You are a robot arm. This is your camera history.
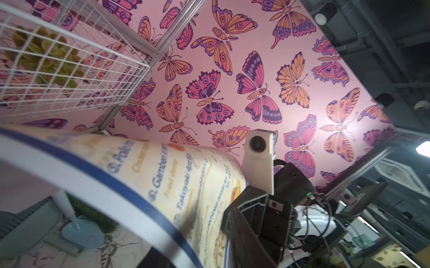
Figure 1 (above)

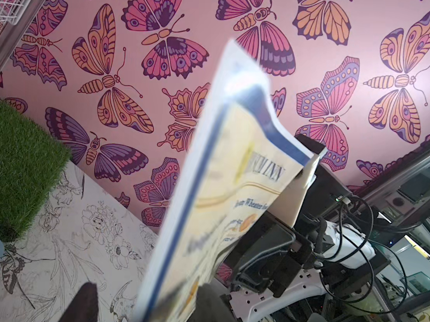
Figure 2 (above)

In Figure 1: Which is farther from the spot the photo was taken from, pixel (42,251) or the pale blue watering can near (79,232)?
The pale blue watering can near (79,232).
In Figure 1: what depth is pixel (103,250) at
380 mm.
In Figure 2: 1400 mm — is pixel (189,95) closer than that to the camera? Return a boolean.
True
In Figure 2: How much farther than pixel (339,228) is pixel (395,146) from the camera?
363 mm.
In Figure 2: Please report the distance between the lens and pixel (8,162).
469 mm.
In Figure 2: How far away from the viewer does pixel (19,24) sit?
547 mm.
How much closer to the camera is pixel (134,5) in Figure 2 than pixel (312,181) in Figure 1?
171 mm.
